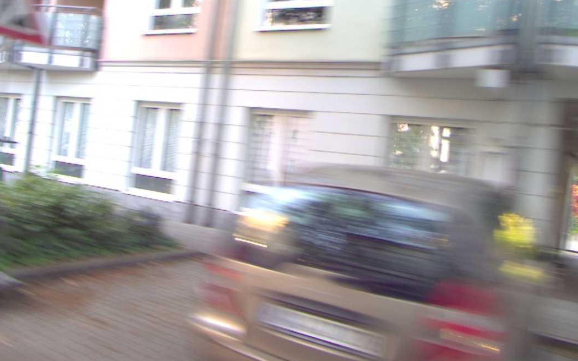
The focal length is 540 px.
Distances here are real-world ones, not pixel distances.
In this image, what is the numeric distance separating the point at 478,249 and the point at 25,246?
4.96 m

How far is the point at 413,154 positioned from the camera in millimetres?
8984

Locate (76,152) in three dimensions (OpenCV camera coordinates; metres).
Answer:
(-5.20, -0.66, 13.07)

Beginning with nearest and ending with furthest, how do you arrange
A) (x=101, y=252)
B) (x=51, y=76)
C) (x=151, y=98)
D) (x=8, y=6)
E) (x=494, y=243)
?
(x=494, y=243) < (x=8, y=6) < (x=101, y=252) < (x=151, y=98) < (x=51, y=76)

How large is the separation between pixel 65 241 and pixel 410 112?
216 inches

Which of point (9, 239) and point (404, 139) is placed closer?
point (9, 239)

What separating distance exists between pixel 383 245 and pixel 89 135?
11050mm

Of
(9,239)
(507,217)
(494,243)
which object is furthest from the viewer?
(9,239)

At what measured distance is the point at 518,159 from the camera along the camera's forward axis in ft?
26.1

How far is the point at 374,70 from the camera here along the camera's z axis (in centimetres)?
914

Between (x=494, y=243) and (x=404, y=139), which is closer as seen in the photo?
(x=494, y=243)

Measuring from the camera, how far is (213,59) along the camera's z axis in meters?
10.8

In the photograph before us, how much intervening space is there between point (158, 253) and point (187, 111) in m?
4.42

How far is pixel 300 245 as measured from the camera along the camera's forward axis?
10.4 ft

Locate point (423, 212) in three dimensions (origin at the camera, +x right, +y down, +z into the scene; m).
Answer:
(0.66, 0.15, 2.73)

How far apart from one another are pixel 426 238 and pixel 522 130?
19.7 feet

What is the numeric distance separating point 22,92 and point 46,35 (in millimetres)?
10391

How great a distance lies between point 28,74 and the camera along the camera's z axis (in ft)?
45.4

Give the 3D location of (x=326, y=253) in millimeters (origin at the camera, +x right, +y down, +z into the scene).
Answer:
(197, 372, 2870)

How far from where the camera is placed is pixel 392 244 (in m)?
2.92

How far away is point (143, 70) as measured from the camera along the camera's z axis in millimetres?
11776

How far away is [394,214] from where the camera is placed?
2791mm

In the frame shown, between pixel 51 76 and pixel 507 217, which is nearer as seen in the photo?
pixel 507 217
